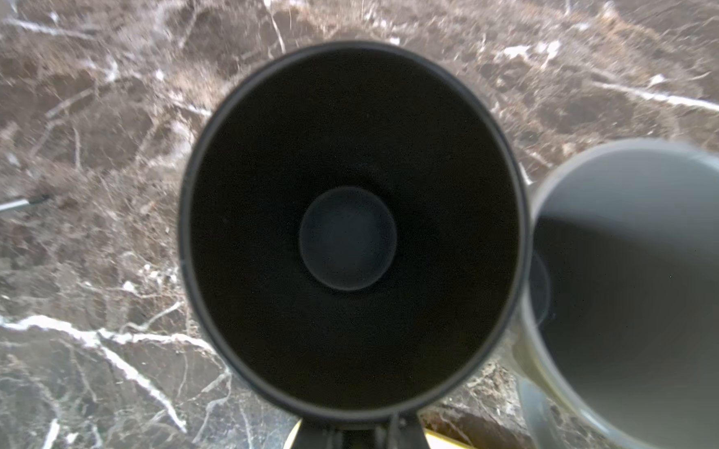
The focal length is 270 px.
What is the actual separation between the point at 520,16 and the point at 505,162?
228 millimetres

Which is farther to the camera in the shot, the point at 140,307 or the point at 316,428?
the point at 140,307

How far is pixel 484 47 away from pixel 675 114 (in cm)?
14.5

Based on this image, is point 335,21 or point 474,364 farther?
point 335,21

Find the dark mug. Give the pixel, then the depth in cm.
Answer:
(352,229), 15.3 cm

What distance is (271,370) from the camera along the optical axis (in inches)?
2.64

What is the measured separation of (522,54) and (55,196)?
1.255 ft

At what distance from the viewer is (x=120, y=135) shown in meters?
0.222

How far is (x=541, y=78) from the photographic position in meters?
0.210

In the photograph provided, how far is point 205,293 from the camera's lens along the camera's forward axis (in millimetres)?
64

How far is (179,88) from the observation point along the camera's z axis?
0.227 m

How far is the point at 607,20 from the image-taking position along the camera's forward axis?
0.216 meters

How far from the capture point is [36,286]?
0.664 ft

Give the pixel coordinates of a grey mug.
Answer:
[647, 296]

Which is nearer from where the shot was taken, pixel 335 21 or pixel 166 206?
pixel 166 206

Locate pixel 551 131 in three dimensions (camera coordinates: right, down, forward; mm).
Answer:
(143, -65, 201)

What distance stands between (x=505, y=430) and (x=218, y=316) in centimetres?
18.8

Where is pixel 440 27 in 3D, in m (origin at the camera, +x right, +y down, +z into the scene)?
(0.067, -0.153, 0.223)

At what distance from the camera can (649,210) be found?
10.1cm
